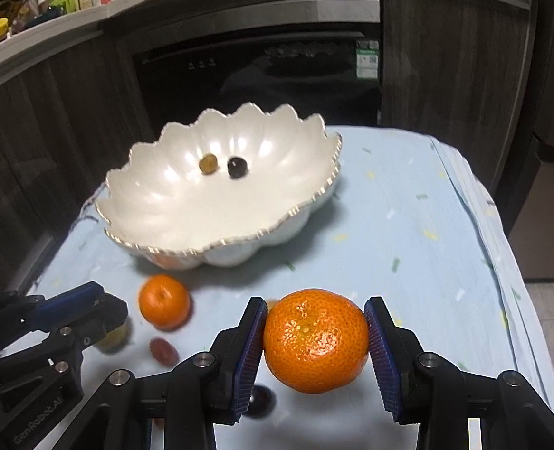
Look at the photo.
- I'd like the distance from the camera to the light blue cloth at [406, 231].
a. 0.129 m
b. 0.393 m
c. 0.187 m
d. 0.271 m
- d. 0.271 m
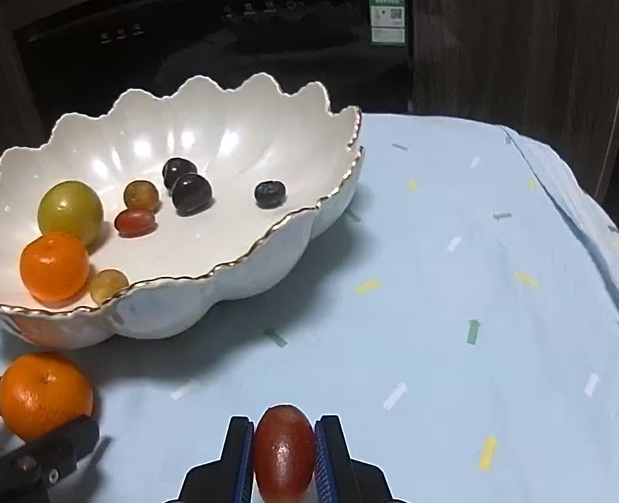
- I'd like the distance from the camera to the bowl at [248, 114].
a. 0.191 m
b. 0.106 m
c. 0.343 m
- c. 0.343 m
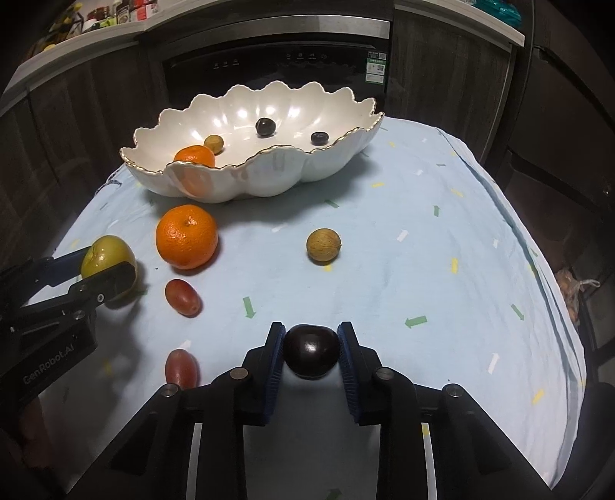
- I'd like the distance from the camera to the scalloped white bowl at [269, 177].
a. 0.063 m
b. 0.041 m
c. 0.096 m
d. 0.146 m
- d. 0.146 m
